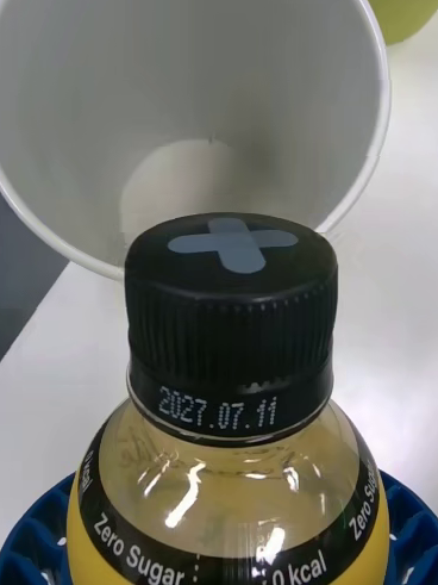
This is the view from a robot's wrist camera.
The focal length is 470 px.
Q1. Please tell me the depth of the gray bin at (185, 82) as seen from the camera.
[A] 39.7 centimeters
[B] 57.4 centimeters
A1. [A] 39.7 centimeters

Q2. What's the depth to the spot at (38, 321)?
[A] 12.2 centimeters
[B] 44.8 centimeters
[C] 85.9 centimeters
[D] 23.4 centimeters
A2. [B] 44.8 centimeters

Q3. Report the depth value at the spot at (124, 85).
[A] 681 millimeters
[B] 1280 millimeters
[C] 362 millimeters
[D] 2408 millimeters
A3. [C] 362 millimeters

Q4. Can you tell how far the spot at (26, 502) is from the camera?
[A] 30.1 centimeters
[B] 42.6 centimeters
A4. [B] 42.6 centimeters

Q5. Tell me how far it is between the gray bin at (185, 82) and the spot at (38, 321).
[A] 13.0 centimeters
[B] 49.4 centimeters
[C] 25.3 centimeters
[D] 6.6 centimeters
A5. [C] 25.3 centimeters

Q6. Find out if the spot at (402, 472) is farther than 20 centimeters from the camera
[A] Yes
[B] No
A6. [A] Yes

